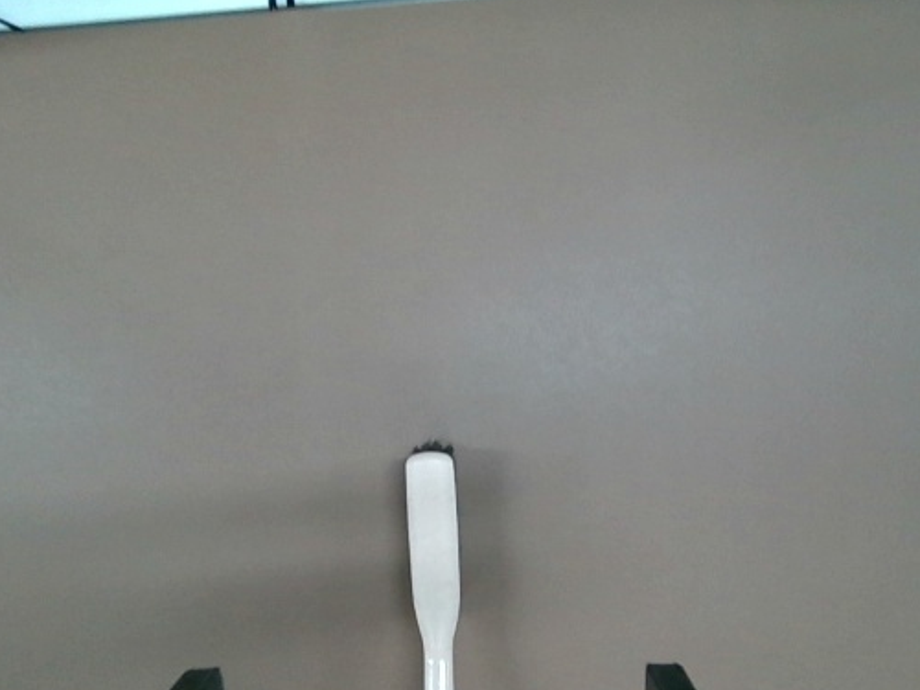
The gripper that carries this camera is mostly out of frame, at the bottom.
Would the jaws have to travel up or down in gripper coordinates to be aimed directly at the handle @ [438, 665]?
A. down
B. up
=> A
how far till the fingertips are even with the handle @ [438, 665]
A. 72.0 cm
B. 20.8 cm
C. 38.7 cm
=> C
